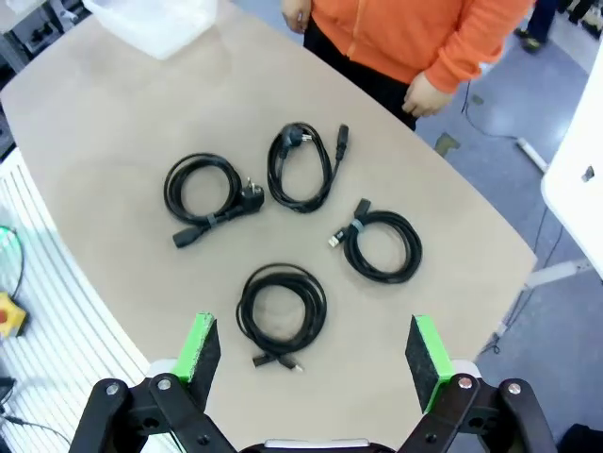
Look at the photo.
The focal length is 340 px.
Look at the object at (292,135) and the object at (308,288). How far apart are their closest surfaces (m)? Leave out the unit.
0.082
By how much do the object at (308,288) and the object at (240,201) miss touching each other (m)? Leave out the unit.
0.079
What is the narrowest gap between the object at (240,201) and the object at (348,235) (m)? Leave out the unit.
0.115
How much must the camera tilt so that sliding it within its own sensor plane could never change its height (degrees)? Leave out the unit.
18
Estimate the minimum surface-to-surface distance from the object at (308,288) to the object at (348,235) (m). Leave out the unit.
0.052
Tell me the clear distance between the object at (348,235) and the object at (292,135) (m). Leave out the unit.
0.047
